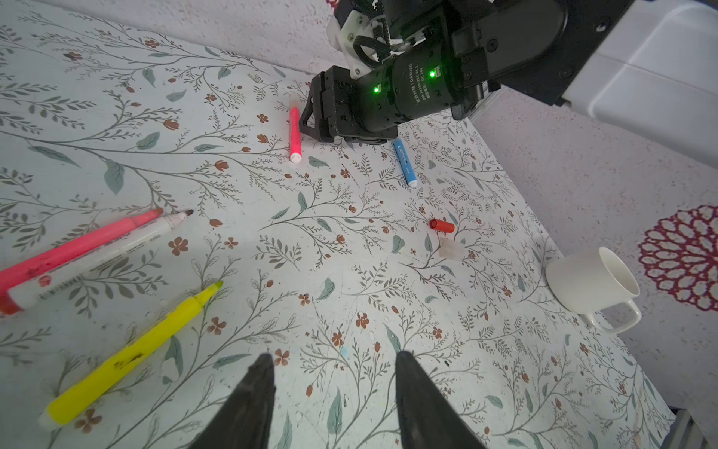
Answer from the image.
Input: Does `assert z(the loose red cap at 441,225) >= z(the pink pen at 77,245)` pass, with z the distance along the camera's optical axis? Answer in JSON.
Output: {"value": "yes"}
Input: If this photo were flipped vertically, which side of the pink pen at 77,245 would the loose red cap at 441,225 appear on, right or left? Answer in JSON.
Output: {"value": "right"}
Input: If a depth image from this camera shows near things brighter, would the white pen at 97,260 appear brighter than the blue pen at 404,164? Answer in JSON.
Output: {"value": "yes"}
Input: Suppose the pink pen at 77,245 is pushed on its left side, camera view. Does it slide toward the blue pen at 404,164? Answer in JSON.
Output: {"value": "yes"}
Input: If the yellow pen at 132,350 and the blue pen at 404,164 swapped places, would the yellow pen at 132,350 look smaller to the camera afterward? Answer in JSON.
Output: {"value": "yes"}
